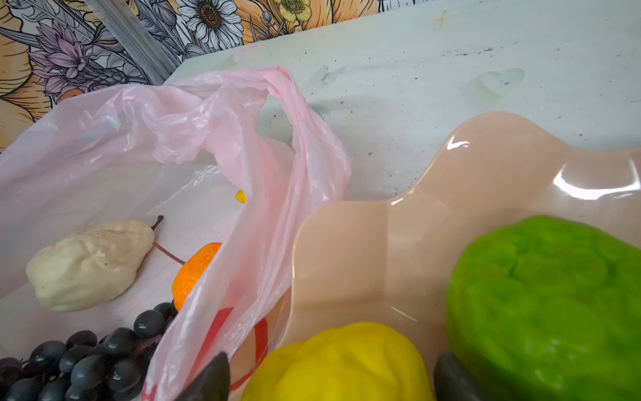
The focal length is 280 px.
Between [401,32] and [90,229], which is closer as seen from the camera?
[90,229]

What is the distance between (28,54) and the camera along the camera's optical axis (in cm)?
47.3

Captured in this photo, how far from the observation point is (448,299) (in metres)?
0.10

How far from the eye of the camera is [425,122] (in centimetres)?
24.4

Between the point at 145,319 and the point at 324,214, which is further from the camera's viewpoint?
the point at 145,319

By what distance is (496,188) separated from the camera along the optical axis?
0.13 meters

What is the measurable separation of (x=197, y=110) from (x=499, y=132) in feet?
0.58

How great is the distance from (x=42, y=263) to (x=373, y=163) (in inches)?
10.88

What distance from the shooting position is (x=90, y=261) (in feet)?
0.78

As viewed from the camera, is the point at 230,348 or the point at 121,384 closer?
the point at 230,348

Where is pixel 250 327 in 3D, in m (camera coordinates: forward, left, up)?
(0.128, 0.032, -0.056)

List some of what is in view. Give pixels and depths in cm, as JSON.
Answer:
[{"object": "lime", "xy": [578, 326], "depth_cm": 6.8}]

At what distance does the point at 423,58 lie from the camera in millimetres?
298

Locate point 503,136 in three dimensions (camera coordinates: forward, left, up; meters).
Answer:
(0.123, -0.084, 0.027)

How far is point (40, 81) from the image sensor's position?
19.09 inches

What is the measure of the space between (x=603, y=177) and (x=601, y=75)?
152 mm

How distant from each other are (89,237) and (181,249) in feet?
0.23

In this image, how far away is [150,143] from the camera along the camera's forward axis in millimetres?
220
